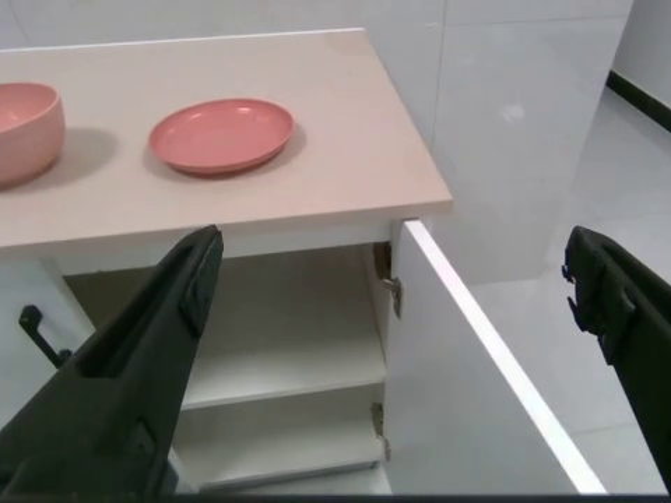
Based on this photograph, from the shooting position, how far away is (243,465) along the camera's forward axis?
2.963 feet

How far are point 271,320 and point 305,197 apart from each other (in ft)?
1.275

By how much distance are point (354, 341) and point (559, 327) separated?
0.751 meters

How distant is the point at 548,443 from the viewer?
0.959 feet

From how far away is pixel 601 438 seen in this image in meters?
1.016

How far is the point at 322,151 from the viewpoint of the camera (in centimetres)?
53.1

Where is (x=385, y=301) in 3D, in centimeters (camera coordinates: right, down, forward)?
(7.0, 6.9, 63.4)

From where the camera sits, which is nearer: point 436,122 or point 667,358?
point 667,358

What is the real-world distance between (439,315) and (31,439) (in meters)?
0.385

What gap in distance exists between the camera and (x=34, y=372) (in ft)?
1.906

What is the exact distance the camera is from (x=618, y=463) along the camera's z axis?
0.975 meters

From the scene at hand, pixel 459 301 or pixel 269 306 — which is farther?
pixel 269 306

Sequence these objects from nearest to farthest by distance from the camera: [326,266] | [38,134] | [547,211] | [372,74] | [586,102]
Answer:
[38,134] < [372,74] < [326,266] < [586,102] < [547,211]

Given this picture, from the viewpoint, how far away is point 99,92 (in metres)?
0.701

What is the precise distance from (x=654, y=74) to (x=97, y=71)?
6.938ft

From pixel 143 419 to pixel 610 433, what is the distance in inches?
48.13

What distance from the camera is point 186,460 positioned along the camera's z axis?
0.913 meters

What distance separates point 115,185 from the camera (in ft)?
1.658

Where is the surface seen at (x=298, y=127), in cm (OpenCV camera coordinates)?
(-4.6, -15.6, 57.9)

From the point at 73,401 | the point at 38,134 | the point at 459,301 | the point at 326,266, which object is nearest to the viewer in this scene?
the point at 73,401

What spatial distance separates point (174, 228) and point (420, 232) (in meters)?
0.235

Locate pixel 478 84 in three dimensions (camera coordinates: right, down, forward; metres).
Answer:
(0.325, -0.379, 1.012)

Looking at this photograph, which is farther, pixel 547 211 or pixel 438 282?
pixel 547 211
